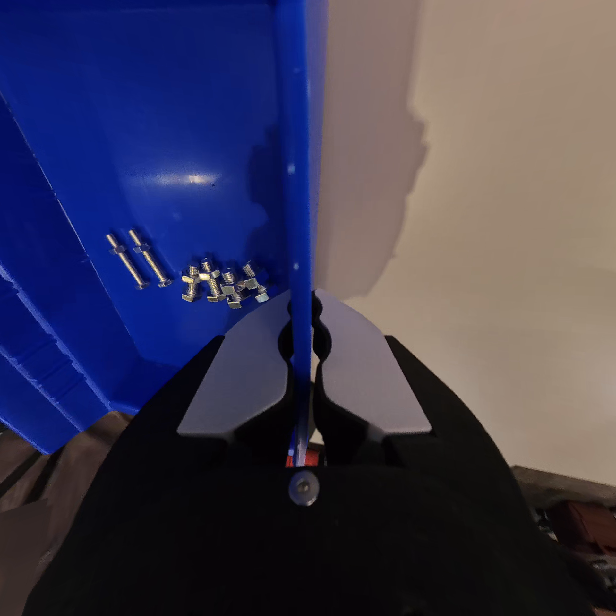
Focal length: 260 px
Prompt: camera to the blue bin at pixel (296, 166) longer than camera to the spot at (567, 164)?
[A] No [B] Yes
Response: A

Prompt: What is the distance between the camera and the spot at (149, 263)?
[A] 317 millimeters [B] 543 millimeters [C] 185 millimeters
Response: C

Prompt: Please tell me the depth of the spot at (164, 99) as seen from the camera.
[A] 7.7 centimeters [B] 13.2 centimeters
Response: B

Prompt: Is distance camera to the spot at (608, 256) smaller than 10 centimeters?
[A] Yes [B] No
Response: B

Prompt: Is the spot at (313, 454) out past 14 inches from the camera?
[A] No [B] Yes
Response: B

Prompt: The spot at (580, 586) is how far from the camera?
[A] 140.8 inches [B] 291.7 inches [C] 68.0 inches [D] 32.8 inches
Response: C

